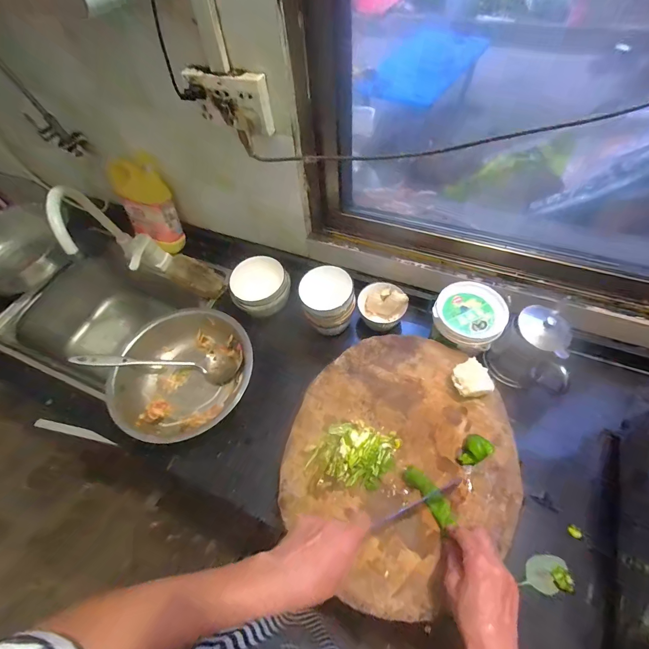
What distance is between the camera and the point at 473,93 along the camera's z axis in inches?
33.60

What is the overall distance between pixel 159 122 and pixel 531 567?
1224 millimetres

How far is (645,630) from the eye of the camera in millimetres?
402

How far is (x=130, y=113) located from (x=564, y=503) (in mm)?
1212

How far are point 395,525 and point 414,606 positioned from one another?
9.4cm

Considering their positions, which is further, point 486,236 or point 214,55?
point 486,236

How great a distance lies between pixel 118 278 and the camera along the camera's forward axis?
3.475 ft

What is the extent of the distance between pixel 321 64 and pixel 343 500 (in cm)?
67.2

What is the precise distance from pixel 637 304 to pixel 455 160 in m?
0.553

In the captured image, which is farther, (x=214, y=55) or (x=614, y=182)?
(x=614, y=182)

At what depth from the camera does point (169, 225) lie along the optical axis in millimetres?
827

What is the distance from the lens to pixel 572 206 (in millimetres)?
725

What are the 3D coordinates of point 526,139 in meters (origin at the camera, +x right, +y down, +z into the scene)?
(0.531, -0.486, 0.851)

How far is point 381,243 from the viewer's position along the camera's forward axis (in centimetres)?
75.4

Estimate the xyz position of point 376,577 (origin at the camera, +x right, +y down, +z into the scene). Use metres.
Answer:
(0.071, 0.348, 0.446)

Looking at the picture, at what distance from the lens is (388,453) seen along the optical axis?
20.64 inches

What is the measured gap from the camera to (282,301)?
29.64 inches

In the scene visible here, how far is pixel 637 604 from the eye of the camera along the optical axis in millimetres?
423

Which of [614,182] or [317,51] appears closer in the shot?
[317,51]

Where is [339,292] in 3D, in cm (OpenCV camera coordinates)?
(2.9, -6.3, 63.8)

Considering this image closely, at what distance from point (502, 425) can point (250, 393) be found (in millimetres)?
495

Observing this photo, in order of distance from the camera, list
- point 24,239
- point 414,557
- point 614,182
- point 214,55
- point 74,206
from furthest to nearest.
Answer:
point 24,239
point 74,206
point 614,182
point 214,55
point 414,557

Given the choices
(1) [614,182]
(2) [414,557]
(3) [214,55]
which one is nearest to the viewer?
(2) [414,557]
